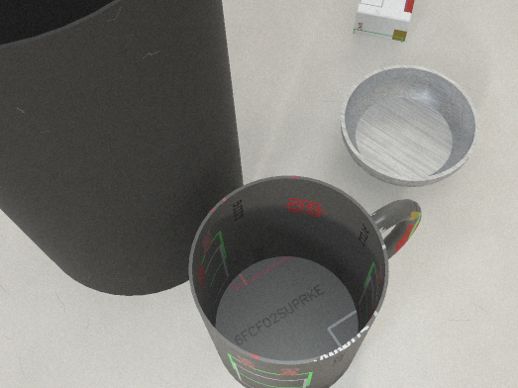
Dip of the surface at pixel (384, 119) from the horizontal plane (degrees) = 0
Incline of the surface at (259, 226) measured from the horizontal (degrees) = 90
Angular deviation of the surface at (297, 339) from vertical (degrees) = 90
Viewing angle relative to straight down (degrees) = 27
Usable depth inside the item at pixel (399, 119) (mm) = 20
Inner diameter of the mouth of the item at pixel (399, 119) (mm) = 78
